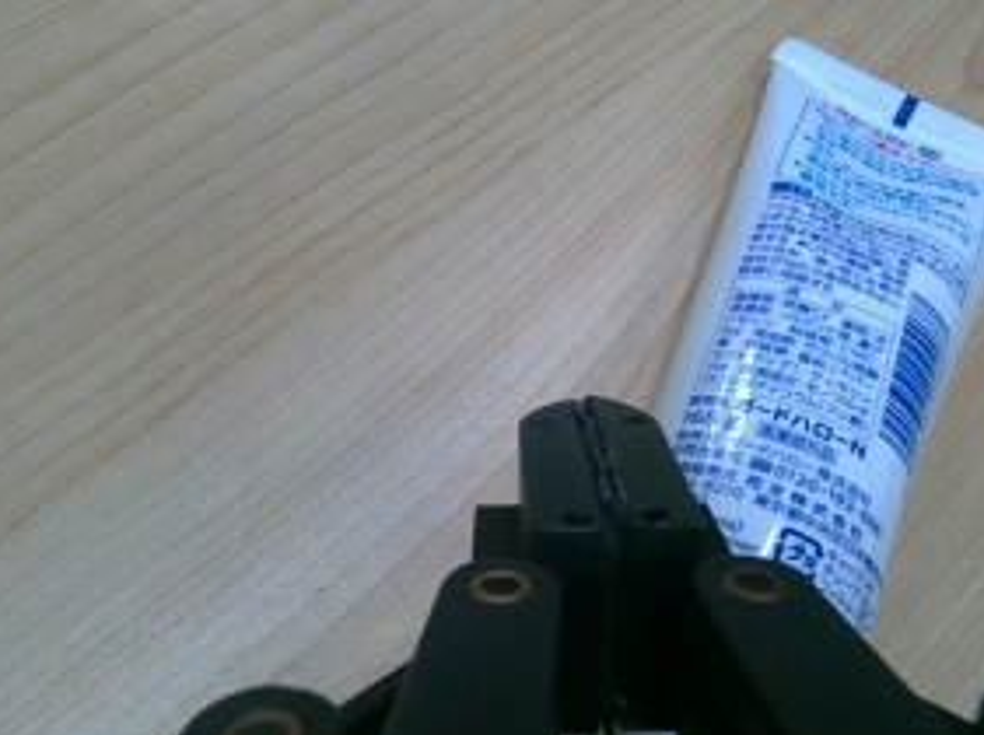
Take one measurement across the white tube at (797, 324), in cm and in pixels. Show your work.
Actual span ~ 4.5 cm
Edges: (702, 289), (942, 377)
Span in the image = sqrt((942 - 702)**2 + (377 - 289)**2) = 256 px
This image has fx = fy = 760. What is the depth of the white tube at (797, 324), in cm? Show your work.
Distance from the camera = focal length * actual span / span in the image = 760 * 4.5 / 256 = 13.4 cm
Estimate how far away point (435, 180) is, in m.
0.157
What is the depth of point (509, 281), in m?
0.151
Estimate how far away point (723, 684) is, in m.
0.065
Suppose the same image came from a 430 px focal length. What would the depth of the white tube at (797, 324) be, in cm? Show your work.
Distance from the camera = focal length * actual span / span in the image = 430 * 4.5 / 256 = 7.6 cm
